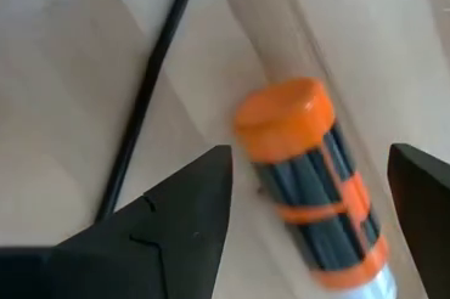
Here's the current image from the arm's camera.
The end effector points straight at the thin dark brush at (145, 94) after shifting 5.7 cm to the left and 1.0 cm up.
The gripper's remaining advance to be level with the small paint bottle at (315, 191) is 1.9 cm.
